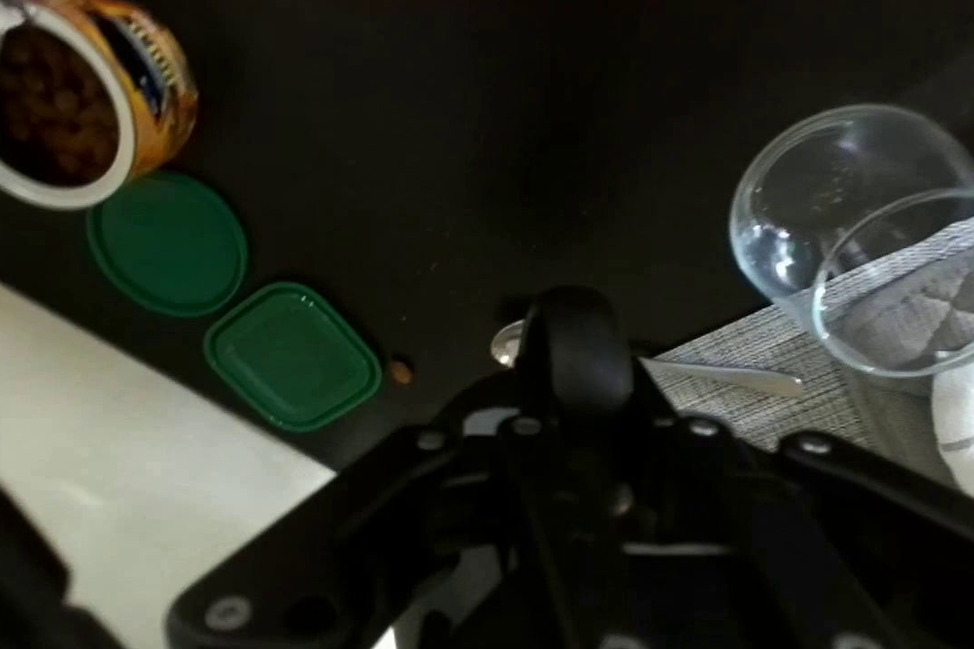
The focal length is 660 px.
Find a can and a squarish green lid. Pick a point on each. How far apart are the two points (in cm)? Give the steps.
Can: pixel (165, 118), depth ≈ 29.4 cm
Squarish green lid: pixel (293, 357), depth ≈ 39.5 cm
Difference in the image plane ≈ 11.6 cm
Depth difference = 39.5 − 29.4 = 10.1 cm
Total distance = √(difference in the image plane² + depth difference²) = √(11.6² + 10.1²) = 15.4 cm
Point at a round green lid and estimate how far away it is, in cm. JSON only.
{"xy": [170, 248], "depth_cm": 36.8}
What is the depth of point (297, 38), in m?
0.307
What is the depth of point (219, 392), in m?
0.423
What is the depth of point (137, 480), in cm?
38.0
